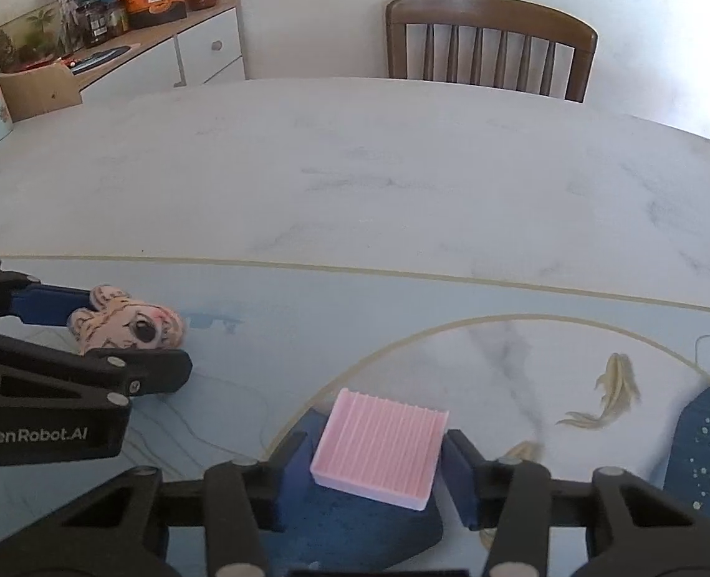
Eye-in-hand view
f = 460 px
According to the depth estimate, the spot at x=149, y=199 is 12 inches from the camera.
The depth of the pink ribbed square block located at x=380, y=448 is 6 inches.
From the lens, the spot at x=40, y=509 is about 6 inches away.
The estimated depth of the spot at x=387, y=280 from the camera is 9 inches.
